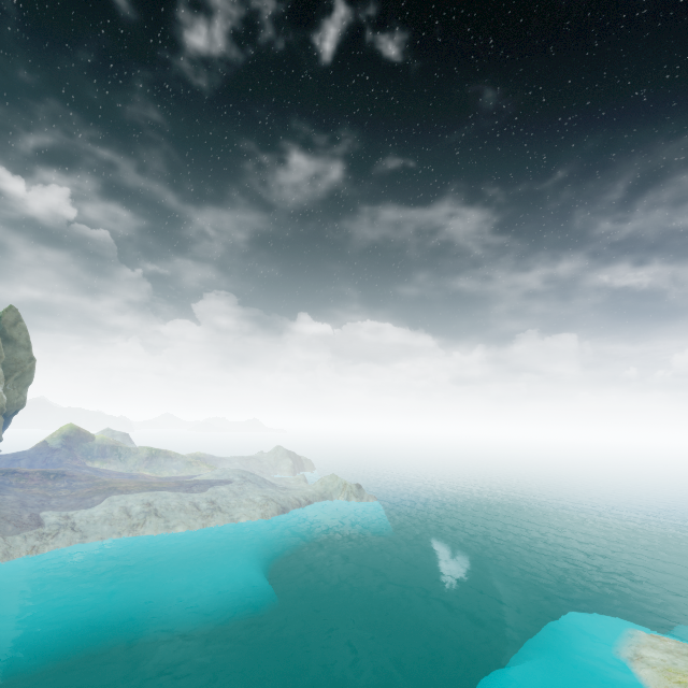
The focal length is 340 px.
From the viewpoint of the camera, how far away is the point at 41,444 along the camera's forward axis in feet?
192

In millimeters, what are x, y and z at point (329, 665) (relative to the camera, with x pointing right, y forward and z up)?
(-1340, 31766, -29731)

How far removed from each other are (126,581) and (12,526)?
12747mm

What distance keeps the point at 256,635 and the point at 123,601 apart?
11381mm

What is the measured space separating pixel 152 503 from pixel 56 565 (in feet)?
36.2

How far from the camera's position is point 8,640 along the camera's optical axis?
23078mm

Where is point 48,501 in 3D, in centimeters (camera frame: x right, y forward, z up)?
(-3289, 3834, -1755)

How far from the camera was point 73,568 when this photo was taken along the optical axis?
31.2m

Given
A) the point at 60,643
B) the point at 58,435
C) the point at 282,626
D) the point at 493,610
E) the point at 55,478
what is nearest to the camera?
the point at 60,643

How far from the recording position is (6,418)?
54.3 metres

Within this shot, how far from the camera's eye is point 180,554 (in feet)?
117

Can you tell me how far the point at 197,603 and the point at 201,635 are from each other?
2268 mm

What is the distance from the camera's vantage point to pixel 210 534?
3984cm

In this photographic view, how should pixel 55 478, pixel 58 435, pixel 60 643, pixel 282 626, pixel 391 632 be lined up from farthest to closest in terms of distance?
1. pixel 58 435
2. pixel 55 478
3. pixel 391 632
4. pixel 282 626
5. pixel 60 643

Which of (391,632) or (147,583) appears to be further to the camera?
(391,632)

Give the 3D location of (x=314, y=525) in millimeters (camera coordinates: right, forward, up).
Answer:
(-4544, 52875, -27842)

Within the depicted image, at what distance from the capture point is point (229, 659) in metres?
28.0

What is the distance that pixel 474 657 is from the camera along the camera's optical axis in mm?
34281

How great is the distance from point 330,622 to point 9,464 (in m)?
53.0

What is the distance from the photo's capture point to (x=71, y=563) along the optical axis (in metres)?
31.6

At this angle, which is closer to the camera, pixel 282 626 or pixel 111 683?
pixel 111 683

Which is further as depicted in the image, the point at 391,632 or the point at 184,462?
the point at 184,462

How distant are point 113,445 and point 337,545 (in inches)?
1810
